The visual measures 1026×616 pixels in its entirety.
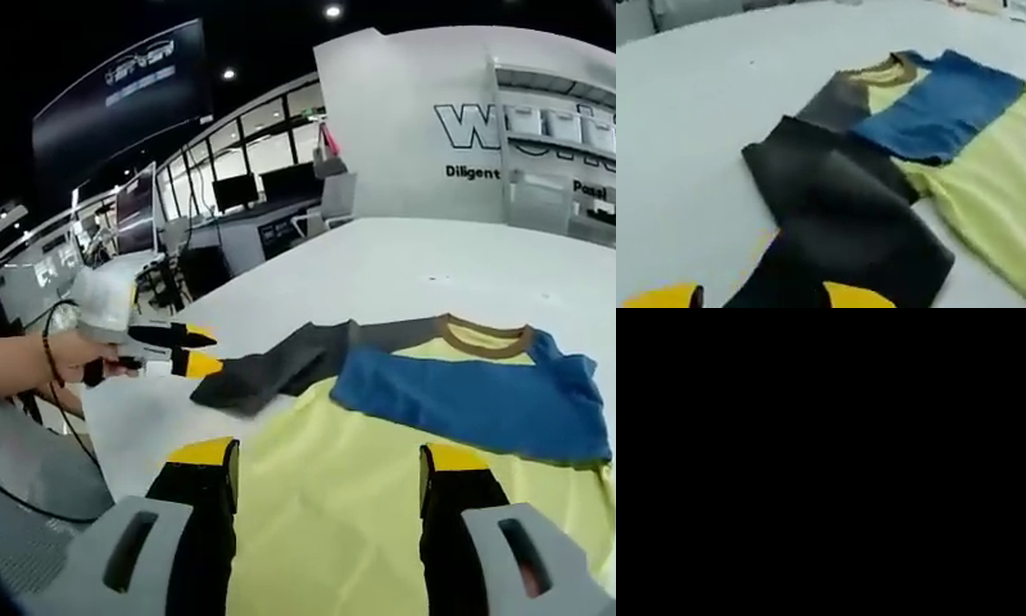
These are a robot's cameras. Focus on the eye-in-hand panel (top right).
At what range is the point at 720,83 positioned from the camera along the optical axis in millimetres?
394

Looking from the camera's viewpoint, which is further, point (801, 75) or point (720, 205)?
point (801, 75)

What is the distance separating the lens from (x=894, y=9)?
0.953 m

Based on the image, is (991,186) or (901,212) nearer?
(901,212)

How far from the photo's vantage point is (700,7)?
5.520 feet

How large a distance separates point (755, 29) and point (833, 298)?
2.372 feet

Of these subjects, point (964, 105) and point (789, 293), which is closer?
point (789, 293)

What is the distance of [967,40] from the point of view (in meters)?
0.613

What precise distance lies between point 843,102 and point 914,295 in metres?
0.225

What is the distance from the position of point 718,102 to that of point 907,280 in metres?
0.288

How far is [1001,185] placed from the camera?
0.215 meters

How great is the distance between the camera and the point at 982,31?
728 mm

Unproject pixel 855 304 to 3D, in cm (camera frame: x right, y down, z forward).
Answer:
(1.3, 4.8, 9.0)

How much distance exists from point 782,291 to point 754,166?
0.372ft

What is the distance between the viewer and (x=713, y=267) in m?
0.160

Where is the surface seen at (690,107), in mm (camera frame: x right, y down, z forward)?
(-155, -57, 335)

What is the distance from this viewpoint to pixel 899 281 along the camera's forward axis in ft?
0.475

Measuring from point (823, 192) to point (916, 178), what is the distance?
0.234 ft

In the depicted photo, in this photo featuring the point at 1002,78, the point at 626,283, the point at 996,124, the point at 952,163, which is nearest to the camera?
the point at 626,283

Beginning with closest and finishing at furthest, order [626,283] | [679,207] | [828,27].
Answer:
[626,283] → [679,207] → [828,27]

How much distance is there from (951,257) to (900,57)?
1.154ft

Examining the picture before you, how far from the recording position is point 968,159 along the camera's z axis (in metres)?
0.242

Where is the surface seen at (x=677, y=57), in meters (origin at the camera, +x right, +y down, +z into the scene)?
(-0.278, -0.196, 0.530)
